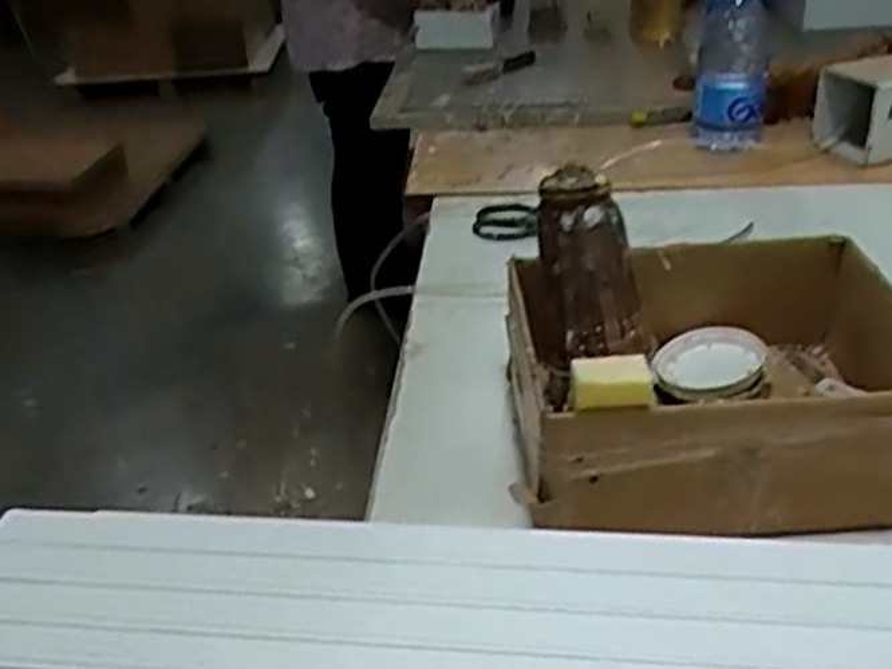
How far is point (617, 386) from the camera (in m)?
0.65
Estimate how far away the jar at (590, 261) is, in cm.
72.0
